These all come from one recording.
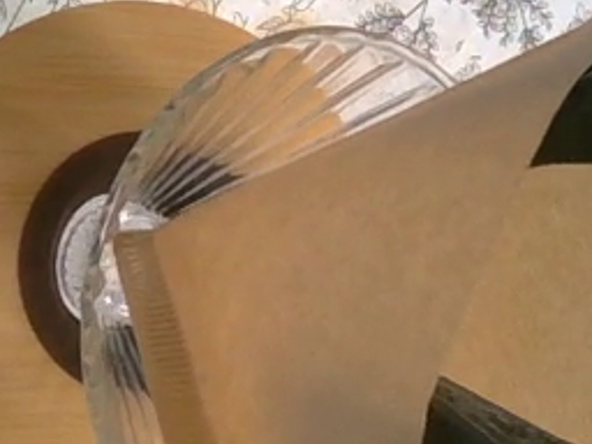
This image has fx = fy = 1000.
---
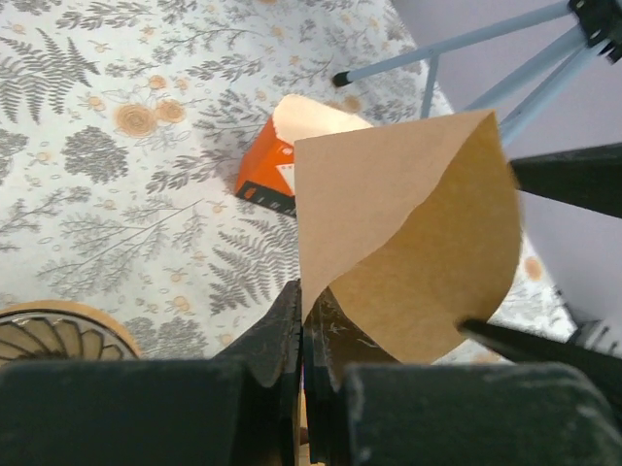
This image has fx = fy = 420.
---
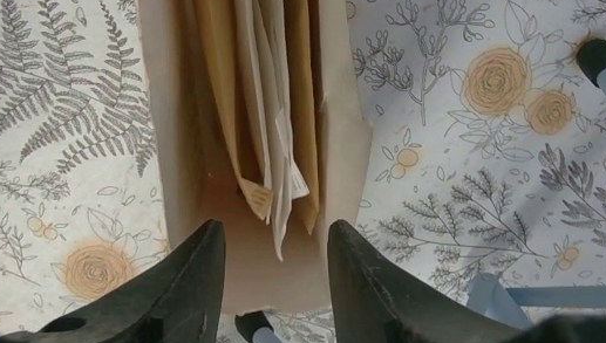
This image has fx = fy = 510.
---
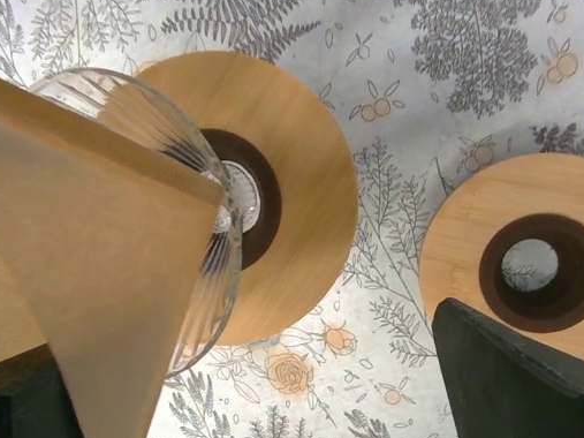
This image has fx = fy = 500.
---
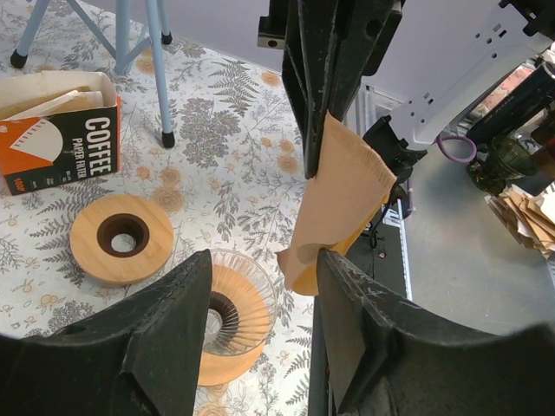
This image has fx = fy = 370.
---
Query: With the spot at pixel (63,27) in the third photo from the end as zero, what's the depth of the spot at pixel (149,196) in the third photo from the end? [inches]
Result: The distance from the camera to the spot at pixel (149,196) in the third photo from the end exceeds that to the spot at pixel (63,27) in the third photo from the end by 1.6 inches.
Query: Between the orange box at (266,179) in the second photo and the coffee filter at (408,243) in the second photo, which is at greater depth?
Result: Between the orange box at (266,179) in the second photo and the coffee filter at (408,243) in the second photo, the one lying at greater depth is the orange box.
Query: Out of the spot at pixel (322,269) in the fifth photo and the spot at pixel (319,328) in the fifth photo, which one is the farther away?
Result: From the camera's viewpoint, the farther of the spot at pixel (322,269) in the fifth photo and the spot at pixel (319,328) in the fifth photo is the spot at pixel (319,328) in the fifth photo.
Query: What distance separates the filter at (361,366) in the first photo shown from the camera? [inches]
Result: The picture puts the filter at (361,366) in the first photo shown at a depth of 5.1 inches.
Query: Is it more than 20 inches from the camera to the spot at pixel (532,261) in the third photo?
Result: no
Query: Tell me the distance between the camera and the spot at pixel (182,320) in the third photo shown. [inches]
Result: The camera is separated from the spot at pixel (182,320) in the third photo shown by 3.4 inches.
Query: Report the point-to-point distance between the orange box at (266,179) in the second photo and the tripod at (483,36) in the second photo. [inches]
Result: A string stretched from the orange box at (266,179) in the second photo to the tripod at (483,36) in the second photo would measure 10.8 inches.
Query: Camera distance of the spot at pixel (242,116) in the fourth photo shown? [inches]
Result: Looking through the camera, the spot at pixel (242,116) in the fourth photo shown is about 7.8 inches away.
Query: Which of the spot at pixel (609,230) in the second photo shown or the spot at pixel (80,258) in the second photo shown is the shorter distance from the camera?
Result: In the comparison between the spot at pixel (609,230) in the second photo shown and the spot at pixel (80,258) in the second photo shown, the closer to the camera is the spot at pixel (80,258) in the second photo shown.
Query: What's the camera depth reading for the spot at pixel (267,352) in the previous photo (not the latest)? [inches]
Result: The estimated depth of the spot at pixel (267,352) in the previous photo (not the latest) from the camera is 12.1 inches.
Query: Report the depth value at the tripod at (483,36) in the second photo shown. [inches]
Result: Relative to the camera, the tripod at (483,36) in the second photo shown sits at a depth of 17.3 inches.
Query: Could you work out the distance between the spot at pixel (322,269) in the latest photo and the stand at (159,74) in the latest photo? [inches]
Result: The distance of the spot at pixel (322,269) in the latest photo from the stand at (159,74) in the latest photo is about 18.1 inches.
